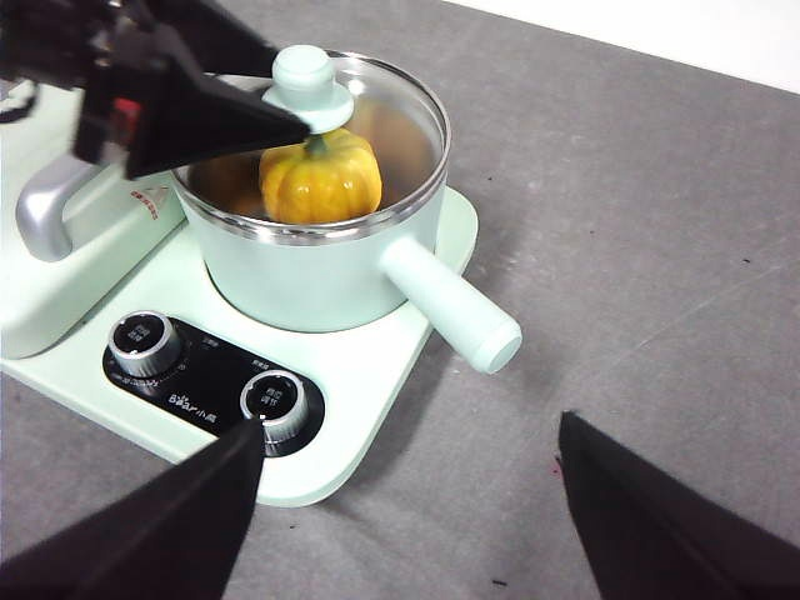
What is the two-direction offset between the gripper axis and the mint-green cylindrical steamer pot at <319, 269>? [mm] 48 mm left, 20 mm down.
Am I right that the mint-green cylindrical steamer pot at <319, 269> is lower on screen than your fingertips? No.
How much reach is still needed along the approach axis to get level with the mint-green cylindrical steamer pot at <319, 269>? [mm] Roughly 175 mm.
